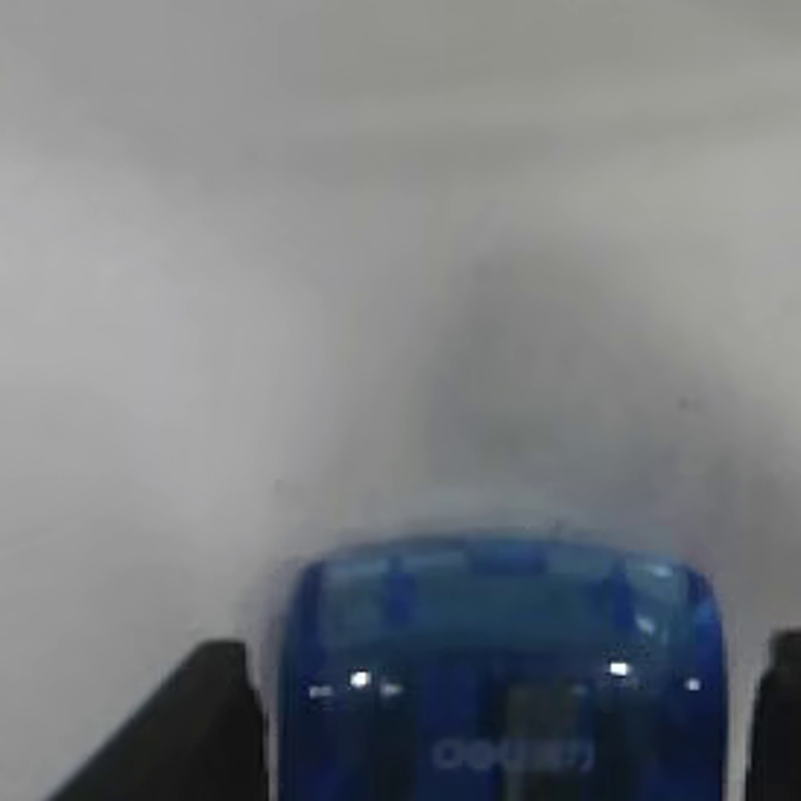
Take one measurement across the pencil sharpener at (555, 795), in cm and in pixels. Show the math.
Actual size ≈ 3.7 cm
Edge pixels: (276, 795), (726, 795)
Size in the image = 726 − 276 = 450 px
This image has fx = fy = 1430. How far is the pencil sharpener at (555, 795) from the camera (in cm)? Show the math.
Distance = focal length × actual size ÷ size in the image = 1430 × 3.7 ÷ 450 = 11.8 cm
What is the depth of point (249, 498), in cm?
12.9
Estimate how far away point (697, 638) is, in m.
0.12
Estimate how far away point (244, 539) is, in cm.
13.0
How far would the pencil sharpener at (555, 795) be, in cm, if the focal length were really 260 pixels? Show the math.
Distance = focal length × actual size ÷ size in the image = 260 × 3.7 ÷ 450 = 2.1 cm
